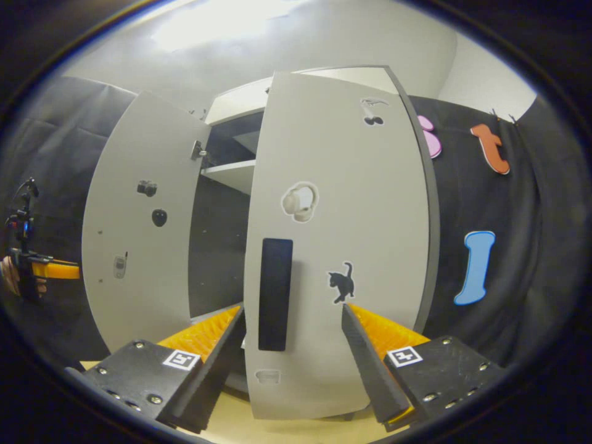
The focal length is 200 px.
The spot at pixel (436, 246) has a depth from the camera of 9.6 in.
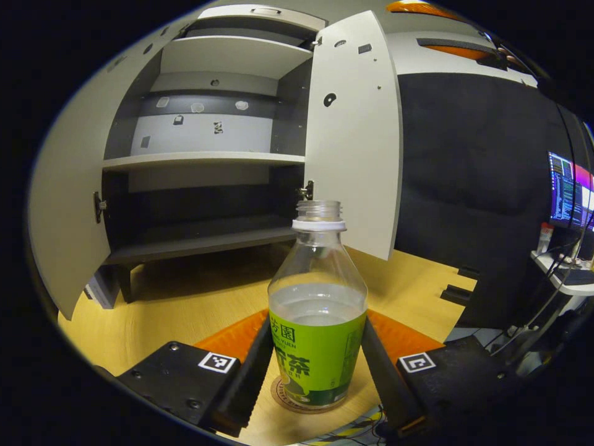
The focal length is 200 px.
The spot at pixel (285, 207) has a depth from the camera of 22.3 in.
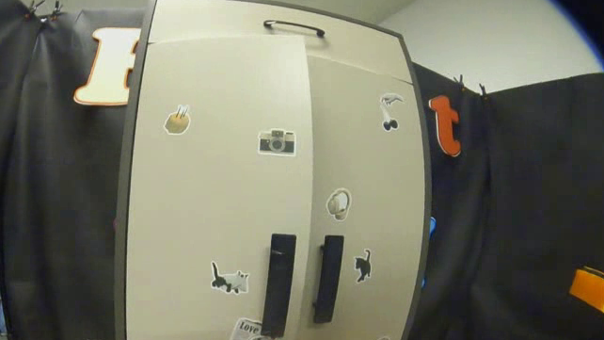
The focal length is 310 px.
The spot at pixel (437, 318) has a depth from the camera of 37.5 in.
